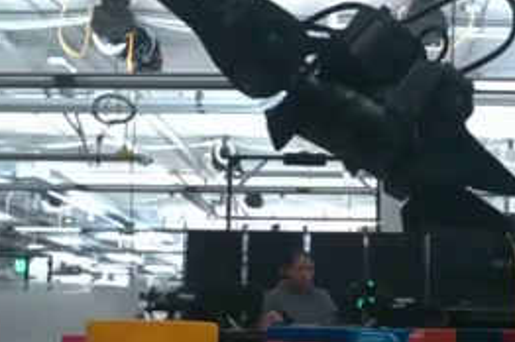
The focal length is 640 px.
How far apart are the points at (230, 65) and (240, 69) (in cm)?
1.3
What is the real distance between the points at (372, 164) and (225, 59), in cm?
15.2
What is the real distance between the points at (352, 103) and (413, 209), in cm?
10.2
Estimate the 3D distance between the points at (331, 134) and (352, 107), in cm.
2.8
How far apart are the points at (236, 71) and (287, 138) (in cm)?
6.9
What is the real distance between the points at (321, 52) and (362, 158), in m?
0.092
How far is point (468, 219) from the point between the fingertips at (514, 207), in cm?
4.7
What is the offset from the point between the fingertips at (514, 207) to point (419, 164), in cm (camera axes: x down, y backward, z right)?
-2.9, 2.5, -7.3
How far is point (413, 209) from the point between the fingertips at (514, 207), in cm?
9.4
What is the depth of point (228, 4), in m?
0.501
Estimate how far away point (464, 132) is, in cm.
45.7
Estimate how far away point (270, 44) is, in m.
0.498
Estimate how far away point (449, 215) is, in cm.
52.2
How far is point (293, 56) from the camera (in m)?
0.504
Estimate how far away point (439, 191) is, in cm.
54.0
